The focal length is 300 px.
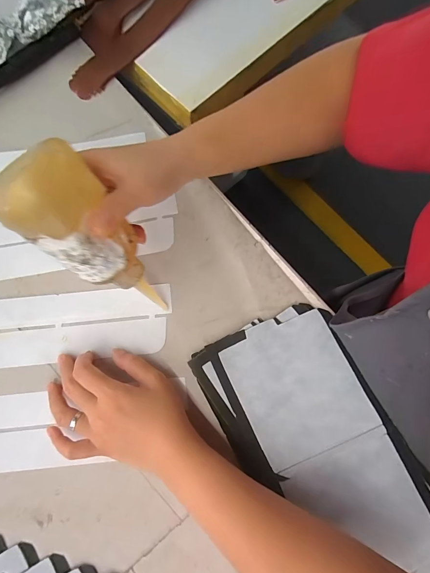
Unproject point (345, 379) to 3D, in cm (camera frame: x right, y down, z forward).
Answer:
(11.8, 8.8, 27.7)

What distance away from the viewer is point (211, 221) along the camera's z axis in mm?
322

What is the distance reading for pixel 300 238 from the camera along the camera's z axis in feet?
4.341

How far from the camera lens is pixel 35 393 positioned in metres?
0.272

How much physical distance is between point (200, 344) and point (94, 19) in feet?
1.331

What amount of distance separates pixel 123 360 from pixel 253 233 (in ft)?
0.598

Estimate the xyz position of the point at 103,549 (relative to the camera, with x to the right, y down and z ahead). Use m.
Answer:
(-0.099, 0.234, 0.237)

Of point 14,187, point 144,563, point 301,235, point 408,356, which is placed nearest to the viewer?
point 14,187

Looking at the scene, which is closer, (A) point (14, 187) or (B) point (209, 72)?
(A) point (14, 187)

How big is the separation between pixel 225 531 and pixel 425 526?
186 mm

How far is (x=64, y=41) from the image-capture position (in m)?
0.379

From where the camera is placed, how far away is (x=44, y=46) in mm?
365

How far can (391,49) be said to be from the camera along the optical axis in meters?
0.254

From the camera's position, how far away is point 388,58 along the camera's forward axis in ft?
0.838

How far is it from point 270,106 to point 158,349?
0.248m

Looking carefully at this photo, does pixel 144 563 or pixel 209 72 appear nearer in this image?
pixel 144 563

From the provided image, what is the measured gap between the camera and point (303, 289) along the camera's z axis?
12.07 inches

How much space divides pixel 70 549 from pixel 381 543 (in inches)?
10.67

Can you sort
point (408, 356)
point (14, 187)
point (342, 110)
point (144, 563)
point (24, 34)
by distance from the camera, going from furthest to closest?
1. point (24, 34)
2. point (342, 110)
3. point (144, 563)
4. point (408, 356)
5. point (14, 187)

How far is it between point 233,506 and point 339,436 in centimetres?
11.7

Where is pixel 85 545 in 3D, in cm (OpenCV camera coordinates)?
(-11.5, 23.0, 23.6)

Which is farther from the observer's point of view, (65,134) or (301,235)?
(301,235)

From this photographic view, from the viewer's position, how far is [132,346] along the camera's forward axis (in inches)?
11.38
